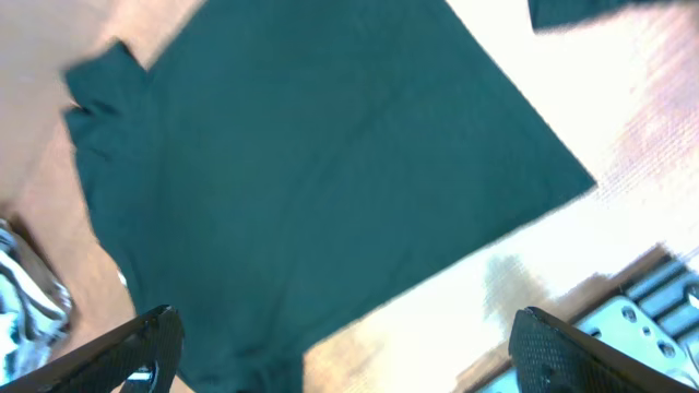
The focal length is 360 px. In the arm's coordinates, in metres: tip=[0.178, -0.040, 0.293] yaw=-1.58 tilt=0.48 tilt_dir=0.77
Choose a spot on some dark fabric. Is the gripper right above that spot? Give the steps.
Dark fabric: at (323, 151)
Where the gripper would land: (446, 203)
Error right in the image ≈ -0.147 m
Error up in the image ≈ 0.057 m
Image right, in the arm's axes = (cos(yaw), sin(yaw)) = (cos(-1.58), sin(-1.58)) = (-0.009, -1.000)
Image up, in the arm's axes = (-sin(yaw), cos(yaw)) = (1.000, -0.009)
Move = error right × image right + error up × image up = -0.147 × (-0.009, -1.000) + 0.057 × (1.000, -0.009) = (0.058, 0.146) m
New position = tip + move = (0.178, -0.040) + (0.058, 0.146) = (0.236, 0.106) m
Distance to move = √(0.058² + 0.146²) = 0.157 m
Lined up (within 0.02 m)? 0.157 ≥ 0.02, so no
